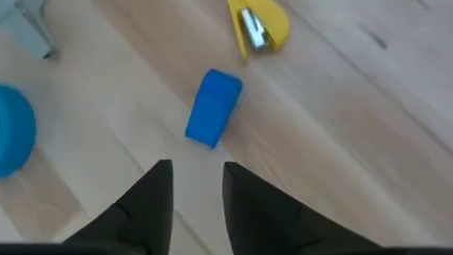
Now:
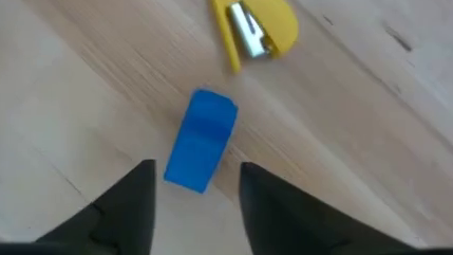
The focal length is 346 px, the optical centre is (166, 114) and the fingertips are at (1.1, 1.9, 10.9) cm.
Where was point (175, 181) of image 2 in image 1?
[193, 136]
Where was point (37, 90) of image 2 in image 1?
[103, 72]
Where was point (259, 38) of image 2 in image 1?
[261, 34]
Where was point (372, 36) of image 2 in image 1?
[352, 36]
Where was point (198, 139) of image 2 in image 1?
[210, 105]
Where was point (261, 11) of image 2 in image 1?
[263, 14]
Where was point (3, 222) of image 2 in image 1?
[69, 171]
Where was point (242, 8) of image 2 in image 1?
[249, 13]
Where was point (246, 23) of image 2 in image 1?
[252, 23]
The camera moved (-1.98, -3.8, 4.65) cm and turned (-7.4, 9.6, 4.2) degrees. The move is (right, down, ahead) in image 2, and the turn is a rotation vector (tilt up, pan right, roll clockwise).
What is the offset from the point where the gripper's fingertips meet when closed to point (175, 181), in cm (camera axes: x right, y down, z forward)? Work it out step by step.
Match in image 1: (193, 136)
Lens distortion: small
With the camera's turn undone = (193, 136) rotated by (7.4, -9.6, -4.2) degrees = (135, 91)
Shift in y = 91 - 181 = -90 px
Pixels from centre = 91 - 114 = -23 px
Depth = (focal length * move down - pixels from centre * move ahead) / shift = (346 * (-3.8) - (-23) * 4.65) / (-90) = (-1314.8 - (-106.95)) / (-90) = -1207.85 / (-90) = 13.4 cm
Right of the camera = (x - centre x) * depth / focal length = (175 - 166) * 13.4 / 346 = 0.3 cm
Down from the camera = (y - centre y) * depth / focal length = (181 - 114) * 13.4 / 346 = 2.6 cm
From the fingertips = (right, down, depth) - fingertips = (0.3, 2.6, 13.4) - (1.1, 1.9, 10.9) = (-0.8, 0.7, 2.5) cm
Between the fingers? no
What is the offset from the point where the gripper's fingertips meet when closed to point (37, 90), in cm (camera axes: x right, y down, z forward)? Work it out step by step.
Match in image 1: (103, 72)
Lens distortion: small
With the camera's turn undone = (103, 72) rotated by (7.4, -9.6, -4.2) degrees = (33, 30)
Shift in y = 30 - 90 = -60 px
Pixels from centre = 30 - 114 = -84 px
Depth = (focal length * move down - pixels from centre * move ahead) / shift = (346 * (-3.8) - (-84) * 4.65) / (-60) = (-1314.8 - (-390.6)) / (-60) = -924.2 / (-60) = 15.4 cm
Right of the camera = (x - centre x) * depth / focal length = (37 - 166) * 15.4 / 346 = -5.7 cm
Down from the camera = (y - centre y) * depth / focal length = (90 - 114) * 15.4 / 346 = -1.1 cm
From the fingertips = (right, down, depth) - fingertips = (-5.7, -1.1, 15.4) - (1.1, 1.9, 10.9) = (-6.8, -3.0, 4.5) cm
Between the fingers? no
